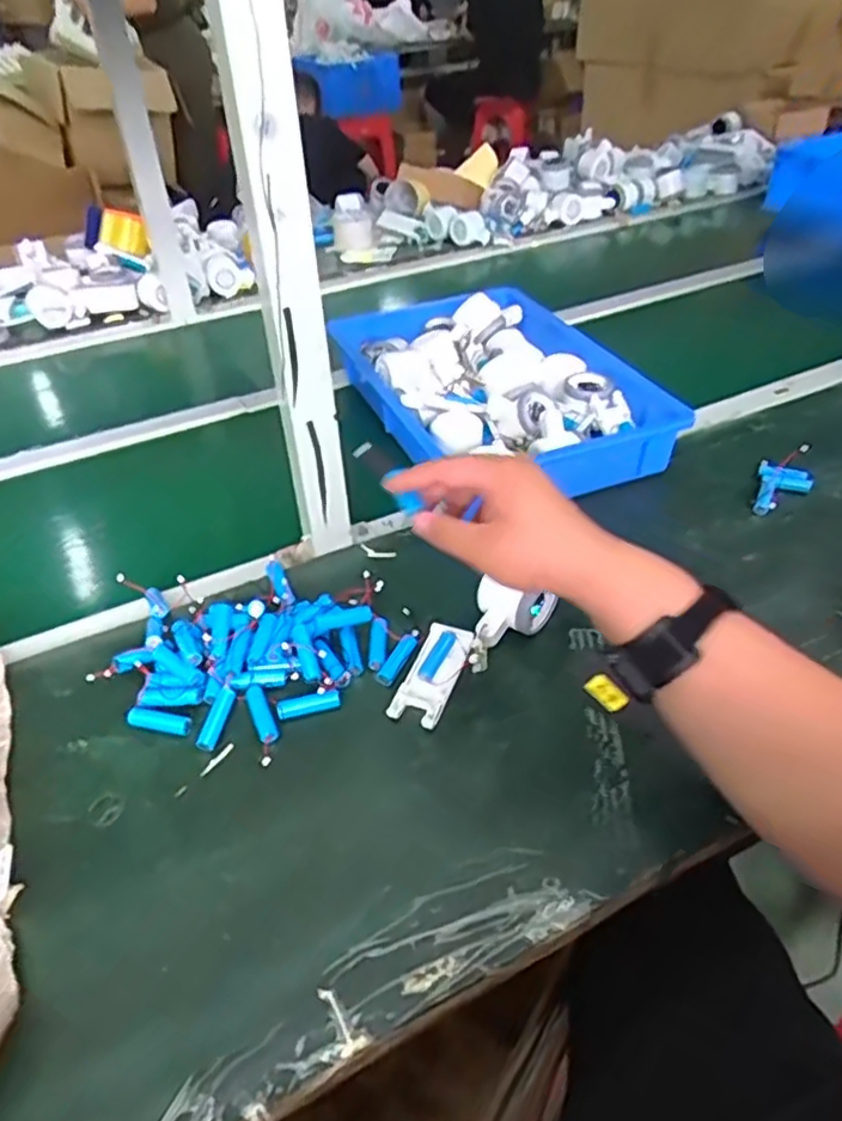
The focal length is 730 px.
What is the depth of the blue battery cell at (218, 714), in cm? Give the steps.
Endpoints: (231, 686), (204, 750)
Real size: about 5.6 cm
Size in pixels = sqrt((231 - 204)^2 + (750 - 686)^2) = 69 px
Distance from the camera = focal length * real size / size in pixels = 730 * 5.6 / 69 = 59.2 cm
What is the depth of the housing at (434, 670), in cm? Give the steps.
Endpoints: (470, 631), (422, 727)
Real size: about 9.0 cm
Size in pixels = sqrt((470 - 422)^2 + (727 - 631)^2) = 107 px
Distance from the camera = focal length * real size / size in pixels = 730 * 9.0 / 107 = 61.4 cm
